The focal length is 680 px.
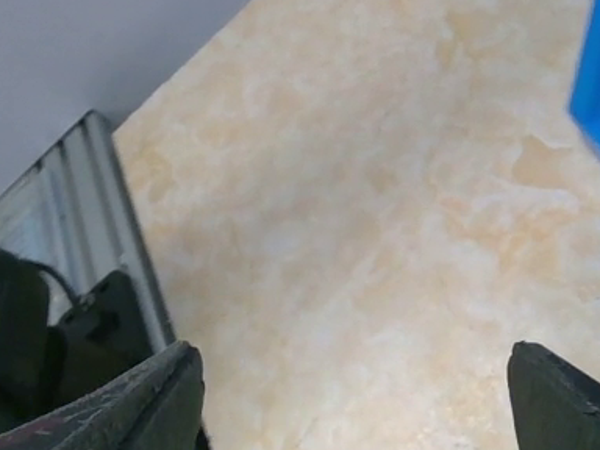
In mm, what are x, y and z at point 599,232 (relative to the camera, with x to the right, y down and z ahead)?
(142, 3, 308)

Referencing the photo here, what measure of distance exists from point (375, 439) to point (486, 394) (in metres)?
0.06

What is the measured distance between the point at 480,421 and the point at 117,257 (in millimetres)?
325

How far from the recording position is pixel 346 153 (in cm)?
43.5

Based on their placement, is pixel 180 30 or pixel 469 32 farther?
pixel 180 30

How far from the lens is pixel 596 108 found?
0.27 metres

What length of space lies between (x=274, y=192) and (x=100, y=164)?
21.5 centimetres

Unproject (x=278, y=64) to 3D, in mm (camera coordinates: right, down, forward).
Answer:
(-14, -121, 523)

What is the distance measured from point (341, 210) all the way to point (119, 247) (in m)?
0.20

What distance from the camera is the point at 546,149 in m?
0.35

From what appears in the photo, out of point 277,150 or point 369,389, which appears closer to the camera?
point 369,389

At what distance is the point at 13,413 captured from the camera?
36.6 centimetres

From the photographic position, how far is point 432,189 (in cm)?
38.1

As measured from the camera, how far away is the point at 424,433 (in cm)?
31.6

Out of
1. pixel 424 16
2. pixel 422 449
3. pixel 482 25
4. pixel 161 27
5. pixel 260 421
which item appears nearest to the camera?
pixel 422 449

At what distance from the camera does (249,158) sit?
0.49 m

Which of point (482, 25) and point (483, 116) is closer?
point (483, 116)

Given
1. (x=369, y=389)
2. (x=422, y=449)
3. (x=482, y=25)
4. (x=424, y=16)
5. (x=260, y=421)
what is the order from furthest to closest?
1. (x=424, y=16)
2. (x=482, y=25)
3. (x=260, y=421)
4. (x=369, y=389)
5. (x=422, y=449)

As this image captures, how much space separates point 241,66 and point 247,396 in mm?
275

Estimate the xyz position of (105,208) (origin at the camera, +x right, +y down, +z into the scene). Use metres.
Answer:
(-0.156, -0.013, 0.571)

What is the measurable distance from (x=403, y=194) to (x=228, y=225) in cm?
13.7

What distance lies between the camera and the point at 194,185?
1.699ft

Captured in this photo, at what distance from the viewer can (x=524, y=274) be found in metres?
0.32
